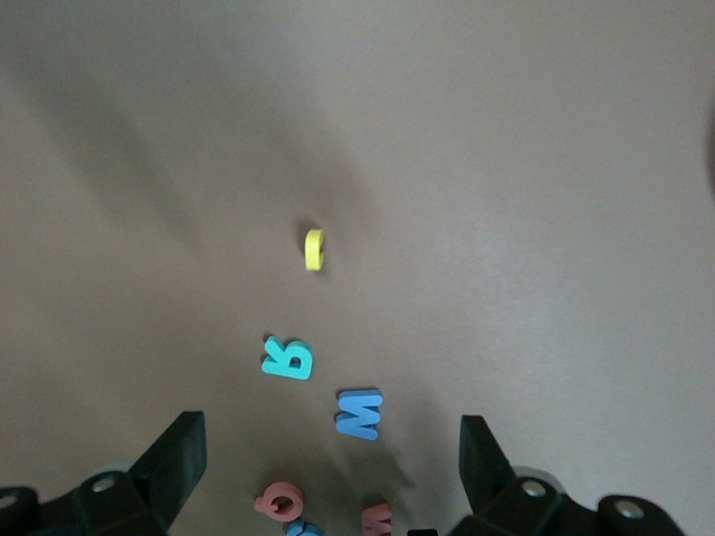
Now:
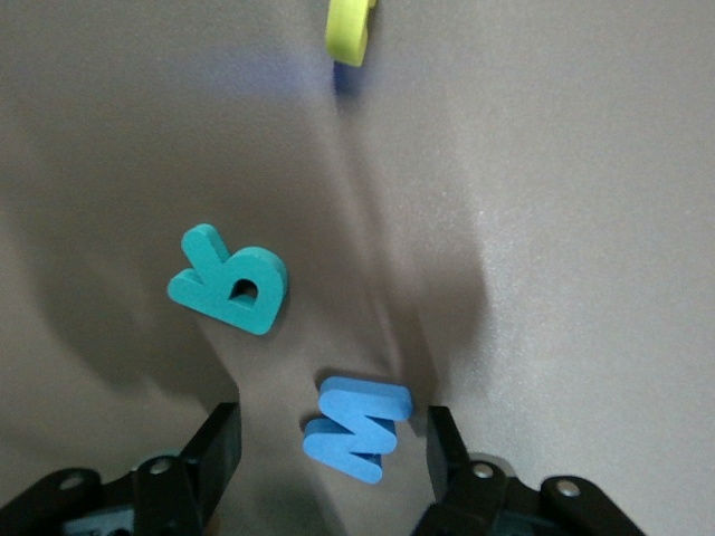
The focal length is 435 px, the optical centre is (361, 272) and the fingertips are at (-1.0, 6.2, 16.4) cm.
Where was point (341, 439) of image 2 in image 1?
[353, 420]
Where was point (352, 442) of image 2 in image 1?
[359, 421]
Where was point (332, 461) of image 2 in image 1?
[351, 432]
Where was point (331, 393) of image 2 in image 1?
[343, 399]
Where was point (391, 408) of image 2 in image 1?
[374, 400]
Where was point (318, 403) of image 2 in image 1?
[338, 405]
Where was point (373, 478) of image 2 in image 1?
[373, 437]
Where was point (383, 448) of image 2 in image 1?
[375, 420]
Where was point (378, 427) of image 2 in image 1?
[369, 411]
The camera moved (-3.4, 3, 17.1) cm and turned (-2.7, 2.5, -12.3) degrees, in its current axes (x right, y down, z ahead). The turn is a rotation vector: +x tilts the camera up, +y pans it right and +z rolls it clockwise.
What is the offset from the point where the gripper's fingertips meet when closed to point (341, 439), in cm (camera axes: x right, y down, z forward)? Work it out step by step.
Match in image 1: (353, 420)
Lens distortion: small
With the camera's turn undone = (353, 420) rotated by (2.7, -2.5, 12.3) degrees = (306, 391)
Parallax in y = 391 - 439 = -48 px
Pixels from centre = 391 - 272 = 119 px
Depth = (focal length * move down - pixels from centre * move ahead) / parallax = (435 * 3 - 119 * 17.1) / (-48) = (1305 - 2034.9) / (-48) = -729.9 / (-48) = 15.2 cm
Right of the camera = (x - centre x) * depth / focal length = (341 - 361) * 15.2 / 435 = -0.7 cm
Down from the camera = (y - centre y) * depth / focal length = (439 - 272) * 15.2 / 435 = 5.8 cm
From the fingertips = (right, down, depth) - fingertips = (-0.7, 5.8, 15.2) - (-1.0, 6.2, 16.4) = (0.3, -0.4, -1.2) cm
Between the fingers? yes
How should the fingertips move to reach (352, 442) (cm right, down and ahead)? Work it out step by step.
Match in image 1: (359, 421)
Lens distortion: small
With the camera's turn undone = (359, 421) rotated by (2.7, -2.5, 12.3) degrees = (311, 393)
Parallax in y = 393 - 442 = -49 px
Pixels from centre = 393 - 272 = 121 px
Depth = (focal length * move down - pixels from centre * move ahead) / parallax = (435 * 3 - 121 * 17.1) / (-49) = (1305 - 2069.1) / (-49) = -764.1 / (-49) = 15.6 cm
Right of the camera = (x - centre x) * depth / focal length = (352 - 361) * 15.6 / 435 = -0.3 cm
Down from the camera = (y - centre y) * depth / focal length = (442 - 272) * 15.6 / 435 = 6.1 cm
From the fingertips = (right, down, depth) - fingertips = (-0.3, 6.1, 15.6) - (-1.0, 6.2, 16.4) = (0.7, -0.1, -0.8) cm
Between the fingers? yes
